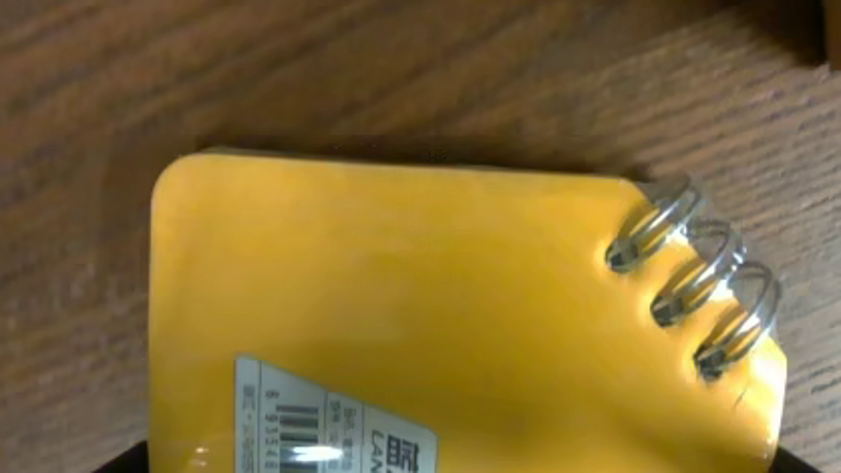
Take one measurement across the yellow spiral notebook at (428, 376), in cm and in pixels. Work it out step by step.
Physical size ≈ 7.7 cm
Edges: (151, 376), (783, 376)
Size in pixels = 783 - 151 = 632 px
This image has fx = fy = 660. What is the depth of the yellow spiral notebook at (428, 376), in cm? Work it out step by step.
Distance = focal length · physical size / size in pixels = 660 · 7.7 / 632 = 8.0 cm
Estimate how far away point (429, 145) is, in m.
0.092
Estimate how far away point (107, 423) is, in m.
0.098
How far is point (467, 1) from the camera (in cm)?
8.9
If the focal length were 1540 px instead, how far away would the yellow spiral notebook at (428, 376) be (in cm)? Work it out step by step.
Distance = focal length · physical size / size in pixels = 1540 · 7.7 / 632 = 18.8 cm
